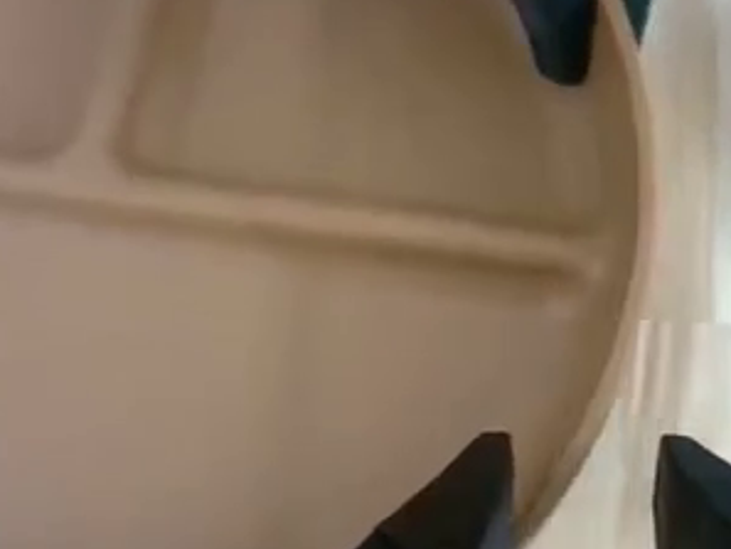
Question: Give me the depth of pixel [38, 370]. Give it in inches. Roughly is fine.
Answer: 6 inches

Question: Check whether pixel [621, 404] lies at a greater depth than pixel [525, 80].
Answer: Yes

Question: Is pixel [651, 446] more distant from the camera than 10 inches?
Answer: No

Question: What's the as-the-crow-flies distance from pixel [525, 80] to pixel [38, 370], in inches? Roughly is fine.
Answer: 4 inches

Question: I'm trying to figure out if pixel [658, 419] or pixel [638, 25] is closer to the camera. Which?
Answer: Pixel [638, 25]

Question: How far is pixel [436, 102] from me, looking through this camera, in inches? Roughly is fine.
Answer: 6 inches

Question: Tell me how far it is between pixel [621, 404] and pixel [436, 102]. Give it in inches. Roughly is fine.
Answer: 4 inches

